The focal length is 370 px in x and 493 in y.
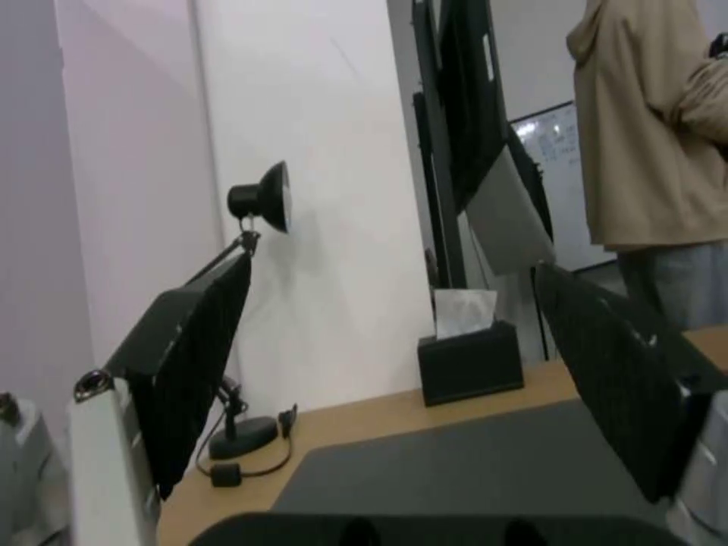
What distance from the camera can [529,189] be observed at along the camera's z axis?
74.96 inches

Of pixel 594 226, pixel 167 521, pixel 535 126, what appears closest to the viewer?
pixel 167 521

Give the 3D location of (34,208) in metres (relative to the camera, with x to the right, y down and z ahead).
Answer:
(-0.827, -0.127, 0.916)

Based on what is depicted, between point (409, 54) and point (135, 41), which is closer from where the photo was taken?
point (135, 41)

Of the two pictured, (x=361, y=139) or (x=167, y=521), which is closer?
(x=167, y=521)

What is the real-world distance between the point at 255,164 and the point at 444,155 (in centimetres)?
52.4

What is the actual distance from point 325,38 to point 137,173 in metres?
0.599

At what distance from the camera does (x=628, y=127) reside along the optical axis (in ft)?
3.913

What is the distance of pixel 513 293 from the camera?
2.935 meters

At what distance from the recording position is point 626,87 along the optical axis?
116.4 centimetres

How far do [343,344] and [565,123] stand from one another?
2.508 metres

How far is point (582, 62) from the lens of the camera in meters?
1.320

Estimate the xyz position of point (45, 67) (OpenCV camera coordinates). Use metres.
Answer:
(-0.885, -0.434, 1.015)

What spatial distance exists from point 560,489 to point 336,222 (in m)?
0.697

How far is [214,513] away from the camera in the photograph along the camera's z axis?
0.538 metres

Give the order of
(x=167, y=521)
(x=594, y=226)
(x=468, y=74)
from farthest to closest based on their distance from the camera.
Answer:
(x=594, y=226), (x=468, y=74), (x=167, y=521)

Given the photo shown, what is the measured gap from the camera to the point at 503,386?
72.8 cm

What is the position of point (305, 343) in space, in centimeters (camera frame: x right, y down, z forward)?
(-15.1, 13.6, 97.5)

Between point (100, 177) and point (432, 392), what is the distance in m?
1.024

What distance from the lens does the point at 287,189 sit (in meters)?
0.842

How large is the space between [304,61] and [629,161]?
1.076 metres

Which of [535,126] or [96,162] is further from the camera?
[535,126]

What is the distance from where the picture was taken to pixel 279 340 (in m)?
0.988
